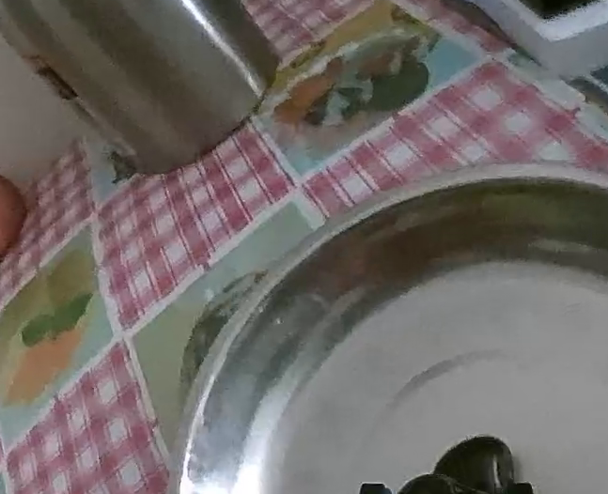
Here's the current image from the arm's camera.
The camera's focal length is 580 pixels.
Estimate the camera's range to the point at (x=159, y=84).
Answer: Roughly 32.4 centimeters
Estimate the true distance between the point at (x=556, y=312) and the point at (x=573, y=422).
Answer: Roughly 4.2 centimeters
Determine whether the point at (x=99, y=386) is located at a distance greater than 20 centimeters from the camera. Return a boolean.
Answer: True
From the camera's point of view, is the point at (x=461, y=181) or the point at (x=138, y=355) farther away?
Answer: The point at (x=138, y=355)
